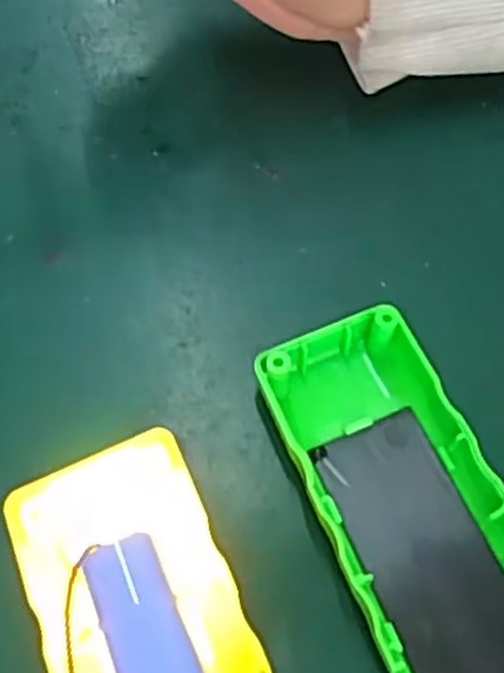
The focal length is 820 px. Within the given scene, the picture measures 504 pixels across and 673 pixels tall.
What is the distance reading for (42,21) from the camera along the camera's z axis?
26.9 cm

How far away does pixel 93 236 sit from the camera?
246 mm

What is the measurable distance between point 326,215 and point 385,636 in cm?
11.8

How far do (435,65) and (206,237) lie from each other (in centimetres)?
9.0

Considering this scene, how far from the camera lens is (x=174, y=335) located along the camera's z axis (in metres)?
0.236

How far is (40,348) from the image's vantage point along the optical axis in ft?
0.768

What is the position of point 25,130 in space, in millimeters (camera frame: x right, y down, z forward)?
(-74, -67, 260)

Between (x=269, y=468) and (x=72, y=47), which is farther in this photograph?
(x=72, y=47)

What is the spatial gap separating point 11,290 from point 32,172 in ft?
0.134

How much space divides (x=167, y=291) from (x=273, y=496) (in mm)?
64

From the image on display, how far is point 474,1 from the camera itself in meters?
0.233

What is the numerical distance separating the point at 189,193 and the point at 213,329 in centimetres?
4.6

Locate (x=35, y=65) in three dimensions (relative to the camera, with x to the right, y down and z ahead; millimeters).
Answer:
(-74, -92, 268)

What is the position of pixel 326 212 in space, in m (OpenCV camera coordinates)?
(0.023, -0.039, 0.252)

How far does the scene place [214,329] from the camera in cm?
23.7

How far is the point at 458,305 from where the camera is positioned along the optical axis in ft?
0.787

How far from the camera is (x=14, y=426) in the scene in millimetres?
227

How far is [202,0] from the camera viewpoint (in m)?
0.281

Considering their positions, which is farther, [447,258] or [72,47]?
[72,47]

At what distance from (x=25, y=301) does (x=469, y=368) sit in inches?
5.02
